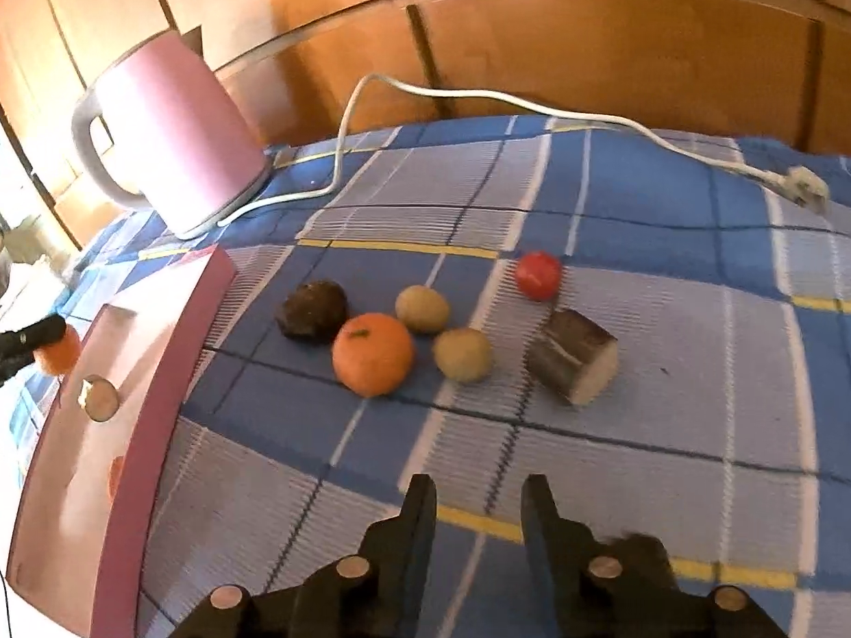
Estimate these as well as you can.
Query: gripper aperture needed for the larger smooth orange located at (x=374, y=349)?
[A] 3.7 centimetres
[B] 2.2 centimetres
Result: A
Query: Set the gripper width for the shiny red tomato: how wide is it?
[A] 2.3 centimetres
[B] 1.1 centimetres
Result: A
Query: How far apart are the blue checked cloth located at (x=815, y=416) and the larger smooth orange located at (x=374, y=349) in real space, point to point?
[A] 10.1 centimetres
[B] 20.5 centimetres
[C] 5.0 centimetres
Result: B
